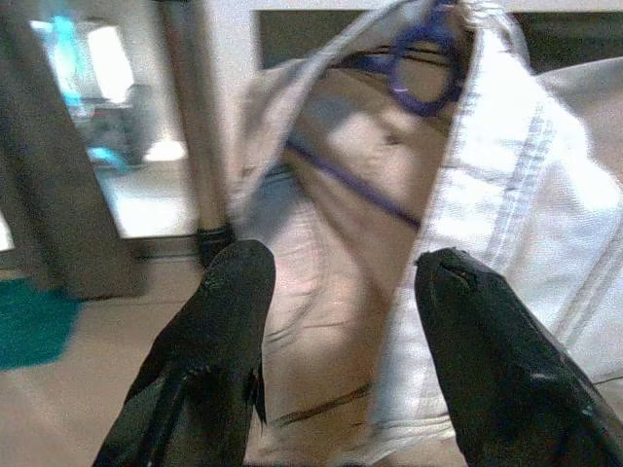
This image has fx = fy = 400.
Q1. Range to the spot at pixel 54,350?
Options: 95.5 centimetres | 65.9 centimetres
A1. 95.5 centimetres

Q2. Range to the spot at pixel 40,84?
Options: 140.6 centimetres | 46.6 centimetres | 80.9 centimetres
A2. 80.9 centimetres

Q3. Range to the spot at pixel 267,261?
Options: 6.5 centimetres | 20.8 centimetres | 14.1 centimetres | 9.6 centimetres
A3. 9.6 centimetres

Q4. Range to the spot at pixel 439,336?
Options: 8.9 centimetres | 4.1 centimetres | 19.0 centimetres
A4. 8.9 centimetres

Q5. Range to the spot at pixel 364,31?
Options: 17.9 centimetres | 35.6 centimetres
A5. 17.9 centimetres

Q6. Range to the spot at pixel 125,119?
Options: 49.5 centimetres | 102.6 centimetres | 23.8 centimetres
A6. 102.6 centimetres

Q7. Tell me the distance between the camera and the spot at pixel 434,286.
Options: 9.1 centimetres | 16.1 centimetres
A7. 9.1 centimetres

